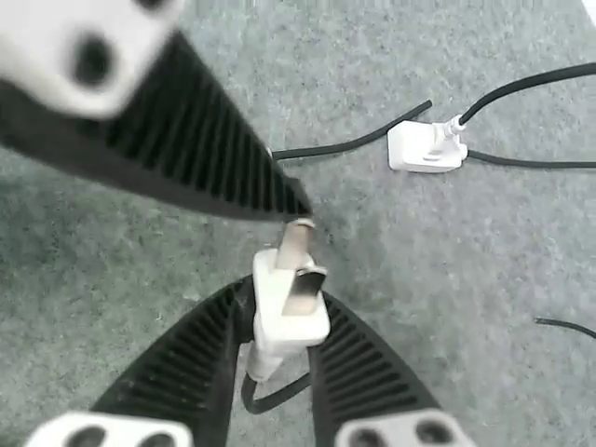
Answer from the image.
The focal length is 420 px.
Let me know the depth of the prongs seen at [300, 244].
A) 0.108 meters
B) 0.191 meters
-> A
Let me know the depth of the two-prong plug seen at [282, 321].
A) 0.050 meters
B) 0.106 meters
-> B
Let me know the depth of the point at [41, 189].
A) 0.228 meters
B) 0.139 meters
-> A
